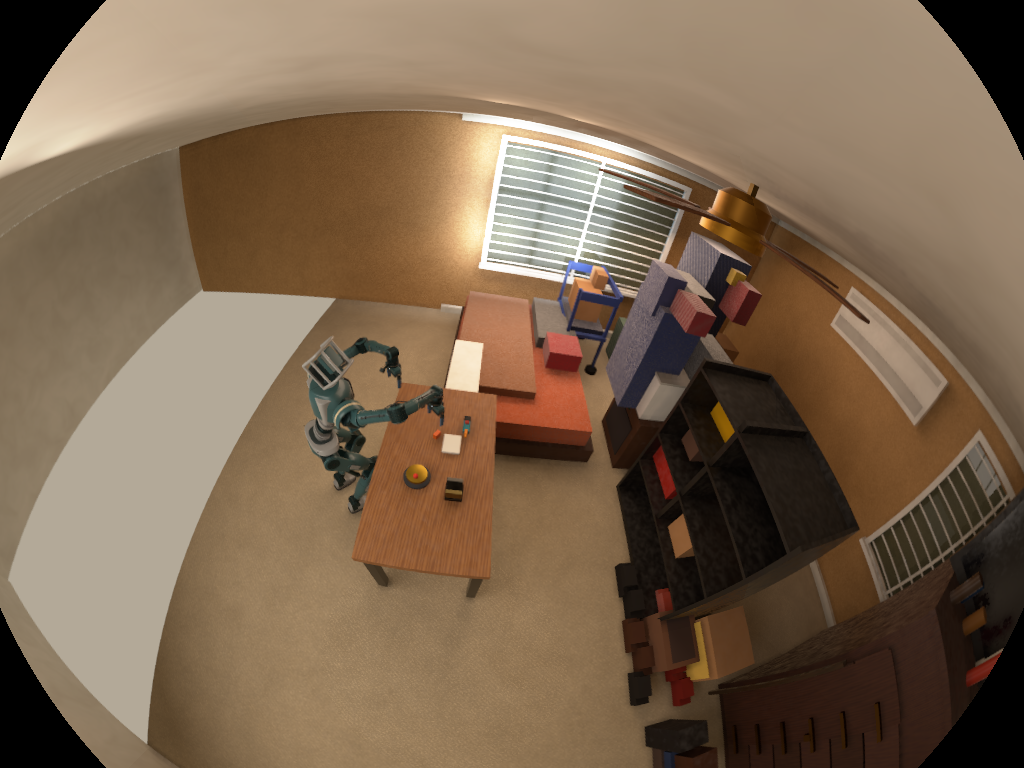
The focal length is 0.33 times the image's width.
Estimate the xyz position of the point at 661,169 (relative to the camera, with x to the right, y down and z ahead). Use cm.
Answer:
(177.6, -254.9, 316.5)

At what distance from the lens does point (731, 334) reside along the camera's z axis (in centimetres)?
449.7

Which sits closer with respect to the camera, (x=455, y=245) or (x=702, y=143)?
(x=702, y=143)

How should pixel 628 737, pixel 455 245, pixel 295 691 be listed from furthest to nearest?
pixel 455 245 > pixel 628 737 > pixel 295 691

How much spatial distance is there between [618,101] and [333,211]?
4.01m

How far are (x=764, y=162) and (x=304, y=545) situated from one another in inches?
126.67

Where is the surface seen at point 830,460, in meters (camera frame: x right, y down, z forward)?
(3.497, 0.840, 2.452)

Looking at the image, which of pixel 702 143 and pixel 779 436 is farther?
pixel 779 436

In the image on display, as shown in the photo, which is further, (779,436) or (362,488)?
(362,488)

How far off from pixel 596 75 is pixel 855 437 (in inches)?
156.06

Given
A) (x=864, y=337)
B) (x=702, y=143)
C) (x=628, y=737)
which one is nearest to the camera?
(x=702, y=143)

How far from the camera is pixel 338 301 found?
428.2 centimetres

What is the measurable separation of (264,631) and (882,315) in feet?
18.98

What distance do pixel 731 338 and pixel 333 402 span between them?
5322mm

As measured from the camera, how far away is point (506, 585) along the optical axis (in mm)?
2069

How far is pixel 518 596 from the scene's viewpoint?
201.9 cm

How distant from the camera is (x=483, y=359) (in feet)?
10.20

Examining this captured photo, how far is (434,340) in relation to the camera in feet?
13.03

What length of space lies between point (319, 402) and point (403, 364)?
2.04 m

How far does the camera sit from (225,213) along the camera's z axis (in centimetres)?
319.9

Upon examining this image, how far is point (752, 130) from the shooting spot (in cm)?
44.7

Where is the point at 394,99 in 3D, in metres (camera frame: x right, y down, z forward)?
(-0.766, -1.856, 1.549)

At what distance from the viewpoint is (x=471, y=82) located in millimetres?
868
